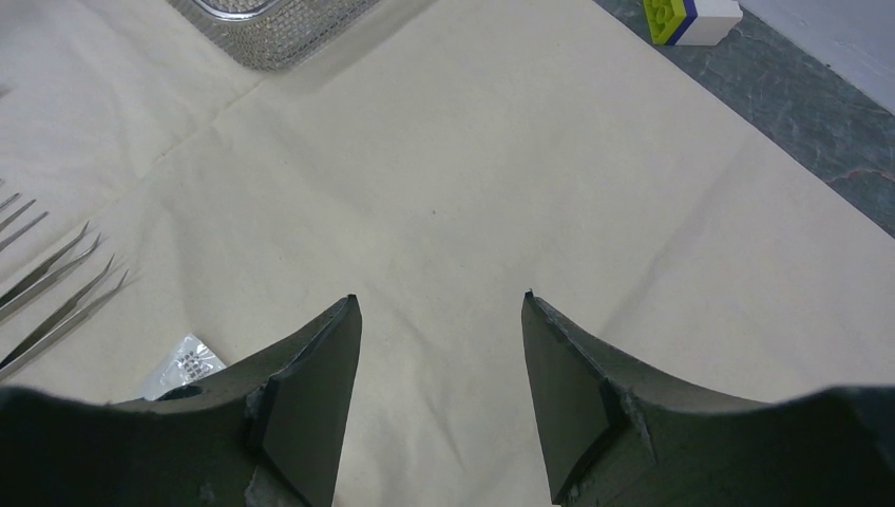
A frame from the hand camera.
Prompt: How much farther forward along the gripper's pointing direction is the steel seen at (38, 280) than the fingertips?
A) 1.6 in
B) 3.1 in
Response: B)

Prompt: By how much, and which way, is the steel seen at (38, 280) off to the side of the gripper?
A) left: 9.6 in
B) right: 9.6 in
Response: A)

